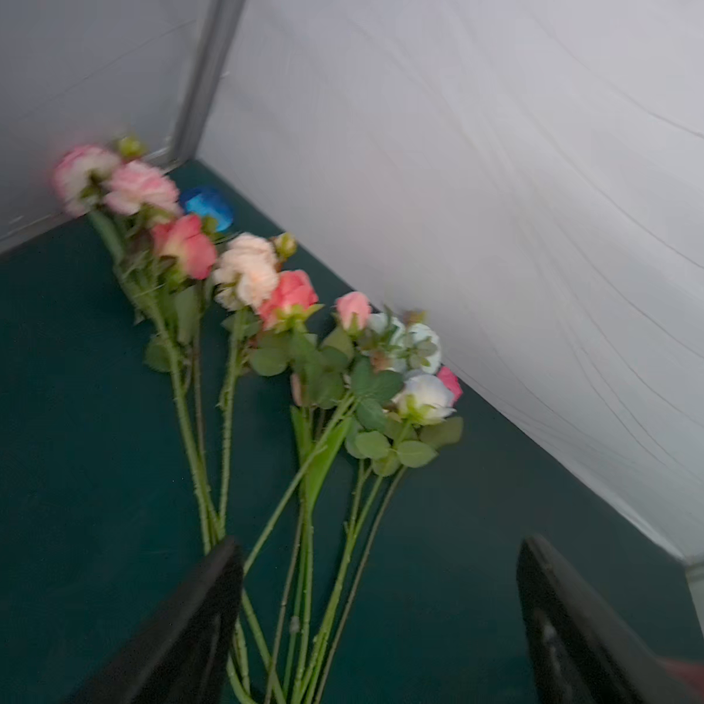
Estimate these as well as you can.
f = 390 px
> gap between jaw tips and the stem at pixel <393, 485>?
roughly 38.9 centimeters
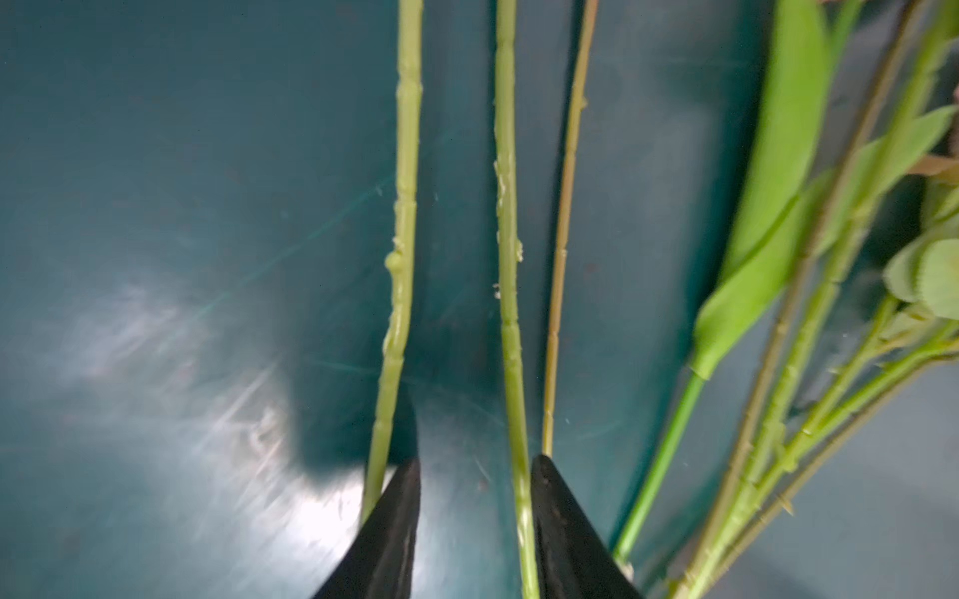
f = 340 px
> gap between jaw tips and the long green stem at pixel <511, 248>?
roughly 6.2 centimeters
